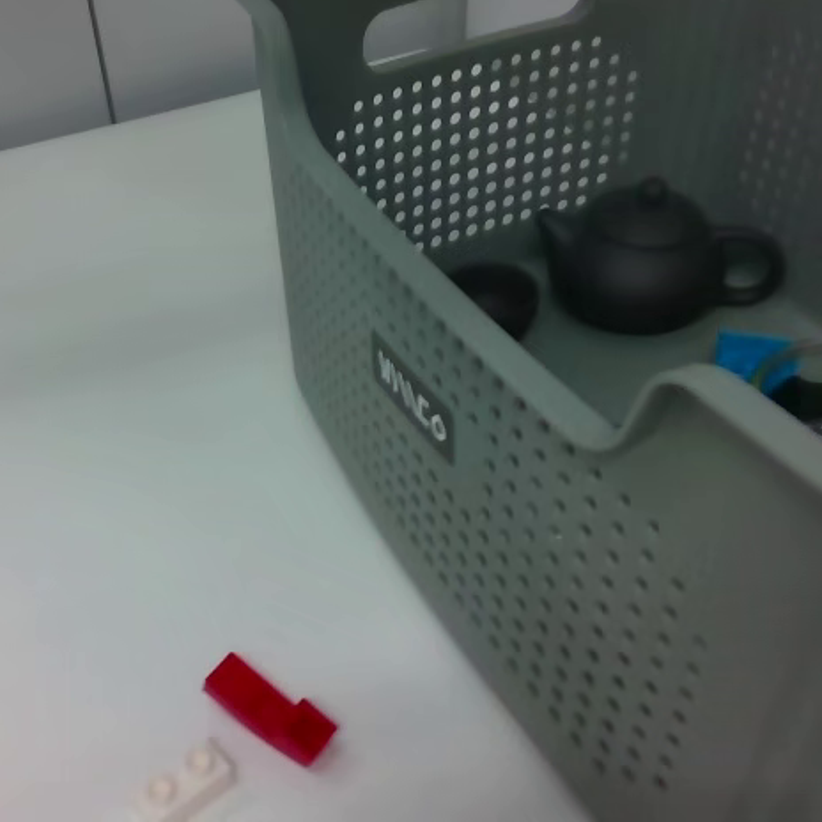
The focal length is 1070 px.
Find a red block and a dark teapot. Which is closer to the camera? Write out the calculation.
Red block: at (294, 728), depth ≈ 37.2 cm
Dark teapot: at (642, 264), depth ≈ 49.9 cm
Depths: 37.2 < 49.9
Answer: red block
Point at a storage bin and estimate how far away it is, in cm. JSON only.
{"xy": [606, 512], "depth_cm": 26.5}
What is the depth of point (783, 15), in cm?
47.8
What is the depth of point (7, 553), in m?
0.46
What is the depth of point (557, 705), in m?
0.33
